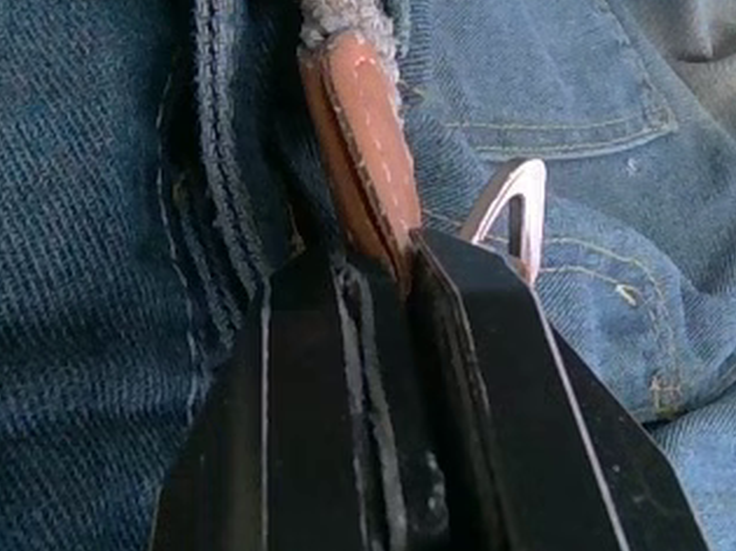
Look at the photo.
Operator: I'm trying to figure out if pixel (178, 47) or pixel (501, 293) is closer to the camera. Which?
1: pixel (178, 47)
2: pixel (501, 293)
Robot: 2
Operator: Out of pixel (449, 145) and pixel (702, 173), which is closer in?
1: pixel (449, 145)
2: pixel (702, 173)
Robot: 1
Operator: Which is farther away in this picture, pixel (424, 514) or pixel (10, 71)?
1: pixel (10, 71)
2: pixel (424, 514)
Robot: 1
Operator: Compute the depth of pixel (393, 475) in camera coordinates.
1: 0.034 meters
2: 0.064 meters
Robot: 2
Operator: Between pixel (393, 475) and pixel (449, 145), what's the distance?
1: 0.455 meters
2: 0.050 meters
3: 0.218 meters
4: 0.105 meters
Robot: 4
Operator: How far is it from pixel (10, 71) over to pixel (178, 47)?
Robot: 0.020 meters.
